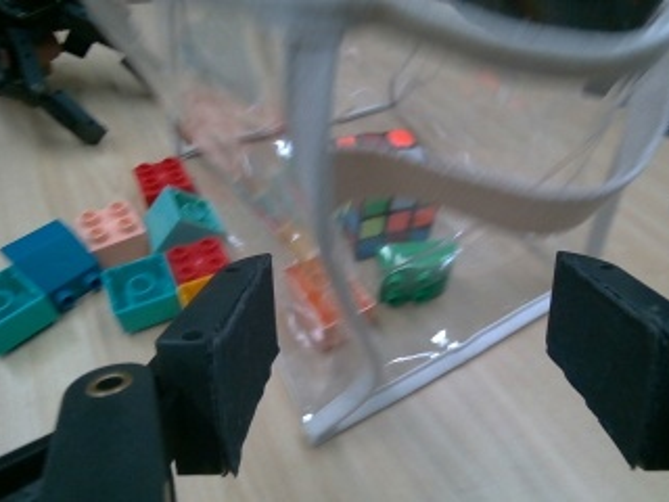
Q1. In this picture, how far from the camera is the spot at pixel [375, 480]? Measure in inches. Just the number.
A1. 8.2

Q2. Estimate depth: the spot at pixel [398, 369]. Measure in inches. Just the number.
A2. 9.6

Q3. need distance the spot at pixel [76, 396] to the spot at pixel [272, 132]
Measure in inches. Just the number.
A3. 13.4

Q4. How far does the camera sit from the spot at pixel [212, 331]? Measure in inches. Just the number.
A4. 2.7

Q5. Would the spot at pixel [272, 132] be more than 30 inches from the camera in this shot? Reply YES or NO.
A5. NO.

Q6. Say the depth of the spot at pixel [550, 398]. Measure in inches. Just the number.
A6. 9.3

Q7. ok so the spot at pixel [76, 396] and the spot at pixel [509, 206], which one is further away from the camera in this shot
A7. spot at pixel [509, 206]

